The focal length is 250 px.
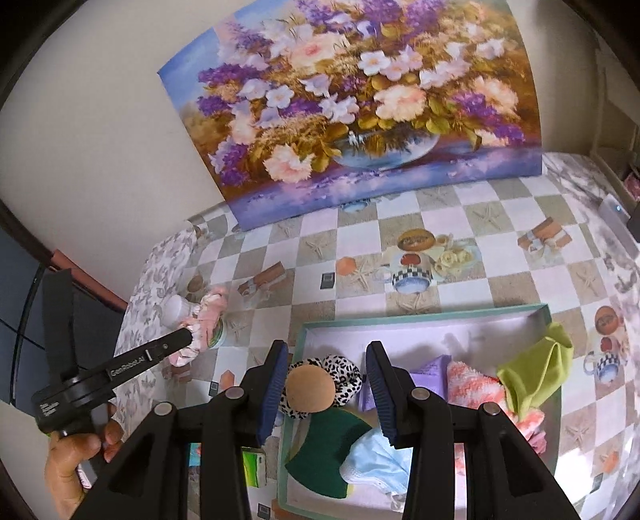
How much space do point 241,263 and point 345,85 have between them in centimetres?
35.0

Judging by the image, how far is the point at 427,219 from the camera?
1.068 feet

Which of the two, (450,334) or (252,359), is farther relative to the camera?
(252,359)

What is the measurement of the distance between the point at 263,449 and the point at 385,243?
32.5 cm

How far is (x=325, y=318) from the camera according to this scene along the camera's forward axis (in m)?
0.317

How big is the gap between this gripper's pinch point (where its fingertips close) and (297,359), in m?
0.156

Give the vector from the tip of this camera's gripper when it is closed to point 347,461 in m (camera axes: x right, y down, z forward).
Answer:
(0.020, 0.125, 0.049)

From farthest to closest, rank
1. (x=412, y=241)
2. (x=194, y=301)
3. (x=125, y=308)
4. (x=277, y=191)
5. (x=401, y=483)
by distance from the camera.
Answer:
(x=125, y=308) > (x=194, y=301) > (x=277, y=191) > (x=412, y=241) > (x=401, y=483)

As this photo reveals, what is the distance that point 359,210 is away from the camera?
385 millimetres

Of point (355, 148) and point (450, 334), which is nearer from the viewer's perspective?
point (450, 334)

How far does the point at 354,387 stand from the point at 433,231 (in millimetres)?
229

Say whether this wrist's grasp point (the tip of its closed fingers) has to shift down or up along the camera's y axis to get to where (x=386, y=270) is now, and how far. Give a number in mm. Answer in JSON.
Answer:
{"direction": "up", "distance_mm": 51}

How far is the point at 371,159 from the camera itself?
0.340m

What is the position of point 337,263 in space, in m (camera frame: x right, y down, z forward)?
(0.019, -0.027, 0.351)

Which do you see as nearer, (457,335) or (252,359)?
(457,335)

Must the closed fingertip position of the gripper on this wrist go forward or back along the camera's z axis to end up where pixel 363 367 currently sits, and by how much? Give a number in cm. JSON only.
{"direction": "forward", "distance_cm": 13.1}

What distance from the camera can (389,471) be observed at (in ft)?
0.542

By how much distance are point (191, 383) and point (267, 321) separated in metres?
0.184

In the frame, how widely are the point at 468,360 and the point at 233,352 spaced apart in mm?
320

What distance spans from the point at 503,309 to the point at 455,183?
0.230 metres

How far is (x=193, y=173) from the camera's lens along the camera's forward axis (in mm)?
488

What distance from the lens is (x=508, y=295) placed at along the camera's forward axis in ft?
0.760

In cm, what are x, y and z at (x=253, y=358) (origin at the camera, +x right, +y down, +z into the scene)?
(-10.0, 10.8, 32.8)

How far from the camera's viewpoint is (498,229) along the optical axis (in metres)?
0.270

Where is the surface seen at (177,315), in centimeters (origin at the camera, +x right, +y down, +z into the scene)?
(-19.8, 4.5, 28.7)

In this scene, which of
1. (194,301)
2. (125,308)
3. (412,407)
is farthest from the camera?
(125,308)

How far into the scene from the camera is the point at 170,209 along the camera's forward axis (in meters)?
0.580
